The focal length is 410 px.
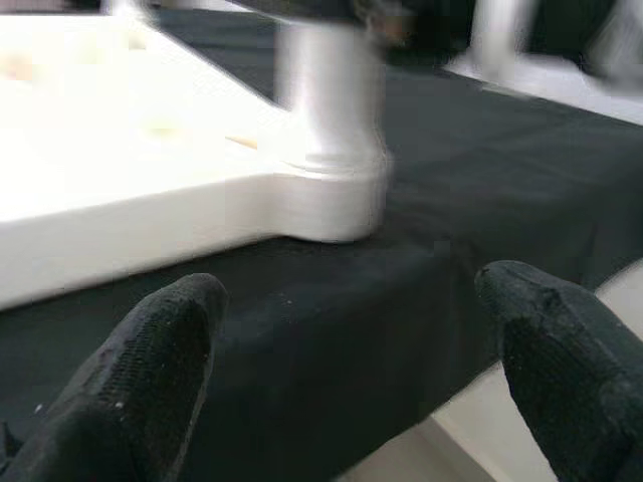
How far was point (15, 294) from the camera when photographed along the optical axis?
0.490 ft

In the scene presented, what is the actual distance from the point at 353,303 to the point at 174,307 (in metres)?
0.11

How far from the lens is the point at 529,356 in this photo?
77mm

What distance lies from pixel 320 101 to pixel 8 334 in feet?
0.48

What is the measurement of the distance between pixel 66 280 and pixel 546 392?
163 mm

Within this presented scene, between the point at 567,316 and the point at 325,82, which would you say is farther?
the point at 325,82

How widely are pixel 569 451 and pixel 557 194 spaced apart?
0.25 meters

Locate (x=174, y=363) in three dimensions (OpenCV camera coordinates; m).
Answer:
(-0.027, 0.022, 0.071)

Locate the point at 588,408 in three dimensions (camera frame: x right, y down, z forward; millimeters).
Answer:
(41, 27, 64)

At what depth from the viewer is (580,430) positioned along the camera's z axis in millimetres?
65

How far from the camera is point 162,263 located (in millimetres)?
176

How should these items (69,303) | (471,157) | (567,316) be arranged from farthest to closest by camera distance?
1. (471,157)
2. (69,303)
3. (567,316)

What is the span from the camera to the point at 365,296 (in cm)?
18.0

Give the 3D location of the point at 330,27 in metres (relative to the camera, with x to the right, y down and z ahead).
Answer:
(0.001, -0.081, 0.160)

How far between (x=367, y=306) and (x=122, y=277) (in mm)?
105

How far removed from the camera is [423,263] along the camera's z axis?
0.657 feet

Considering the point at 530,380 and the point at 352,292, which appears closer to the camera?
the point at 530,380

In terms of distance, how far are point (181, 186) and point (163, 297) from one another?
0.09 meters

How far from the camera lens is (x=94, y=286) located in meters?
0.17

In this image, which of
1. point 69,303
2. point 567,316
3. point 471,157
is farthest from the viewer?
point 471,157

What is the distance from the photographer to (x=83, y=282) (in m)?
0.16

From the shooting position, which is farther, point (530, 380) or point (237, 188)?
point (237, 188)

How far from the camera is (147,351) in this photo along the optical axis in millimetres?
67
